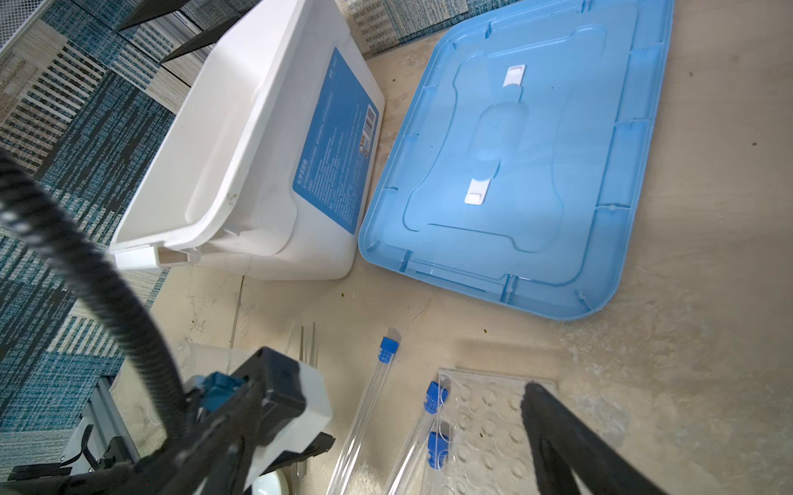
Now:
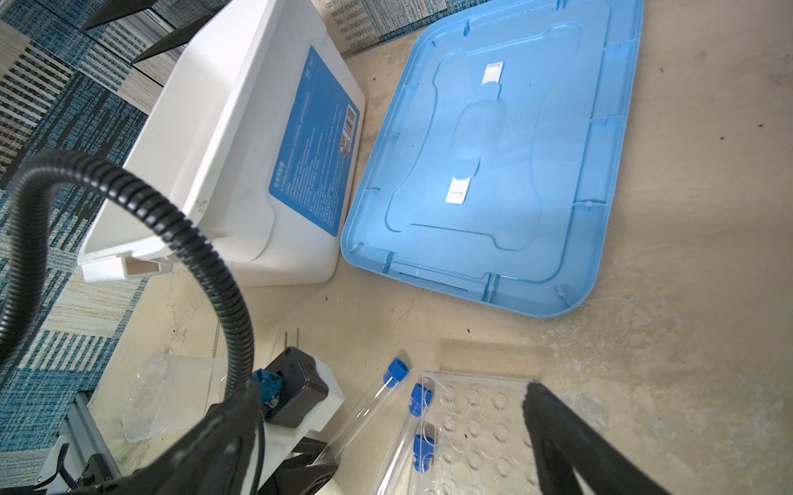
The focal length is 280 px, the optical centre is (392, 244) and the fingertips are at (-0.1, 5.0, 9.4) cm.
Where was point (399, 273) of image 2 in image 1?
[416, 272]
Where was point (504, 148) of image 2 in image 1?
[524, 151]
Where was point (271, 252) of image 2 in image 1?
[293, 247]
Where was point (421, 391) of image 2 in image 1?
[436, 389]
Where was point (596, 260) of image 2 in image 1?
[618, 265]
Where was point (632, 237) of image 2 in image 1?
[657, 243]
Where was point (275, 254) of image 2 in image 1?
[295, 249]
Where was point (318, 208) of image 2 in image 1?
[338, 206]
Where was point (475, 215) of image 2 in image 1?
[493, 217]
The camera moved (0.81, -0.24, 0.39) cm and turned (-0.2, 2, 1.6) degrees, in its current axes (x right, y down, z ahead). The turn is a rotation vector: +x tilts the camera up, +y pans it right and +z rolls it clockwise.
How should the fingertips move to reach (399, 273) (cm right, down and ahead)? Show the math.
In image 1: (416, 272)
Lens distortion: small
With the camera's turn undone = (416, 272) rotated by (0.2, -2, -1.6) degrees = (407, 270)
Parallax in x = 407 − 399 = 8 px, too small to triangulate
Depth ≈ 28.1 cm
Right of the camera = (x − centre x) × depth ÷ focal length = (399 − 392) × 28.1 ÷ 280 = 0.7 cm
Down from the camera = (y − centre y) × depth ÷ focal length = (273 − 244) × 28.1 ÷ 280 = 2.9 cm
Offset = (right, down, depth) − fingertips = (0.7, 2.9, 28.1) − (-0.1, 5.0, 9.4) = (0.8, -2.1, 18.7) cm
If I closed now, would that point be between the fingertips? no
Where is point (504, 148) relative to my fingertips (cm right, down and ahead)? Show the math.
In image 1: (524, 151)
Lens distortion: small
With the camera's turn undone = (524, 151) rotated by (0.2, -2, -1.6) degrees = (510, 148)
Parallax in x = 510 − 504 = 6 px, too small to triangulate
Depth ≈ 27.2 cm
Right of the camera ≈ 10.9 cm
Down from the camera ≈ -8.7 cm
Offset = (right, down, depth) − fingertips = (10.9, -8.7, 27.2) − (-0.1, 5.0, 9.4) = (11.0, -13.7, 17.8) cm
If I closed now, would that point be between the fingertips? no
